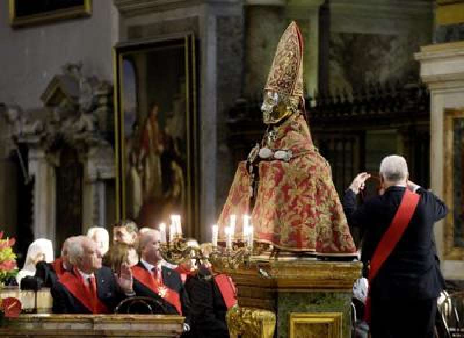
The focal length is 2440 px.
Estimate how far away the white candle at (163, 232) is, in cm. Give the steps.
Endpoints: (162, 222), (162, 243)
Real span ≈ 12.3 cm
Apparent span = 243 - 222 = 21 px
Depth = focal length × real span / apparent span = 2440 × 12.3 / 21 = 1429.1 cm
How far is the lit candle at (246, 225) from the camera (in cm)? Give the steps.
Endpoints: (246, 214), (245, 240)
Real span ≈ 14.4 cm
Apparent span = √((246 - 245)² + (240 - 214)²) = 26 px
Depth = focal length × real span / apparent span = 2440 × 14.4 / 26 = 1351.4 cm
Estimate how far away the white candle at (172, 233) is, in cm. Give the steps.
Endpoints: (172, 223), (172, 241)
Real span ≈ 10.5 cm
Apparent span = 241 - 223 = 18 px
Depth = focal length × real span / apparent span = 2440 × 10.5 / 18 = 1423.3 cm
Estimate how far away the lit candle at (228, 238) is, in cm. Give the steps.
Endpoints: (227, 226), (229, 248)
Real span ≈ 12.3 cm
Apparent span = √((229 - 227)² + (248 - 226)²) = 22 px
Depth = focal length × real span / apparent span = 2440 × 12.3 / 22 = 1364.2 cm
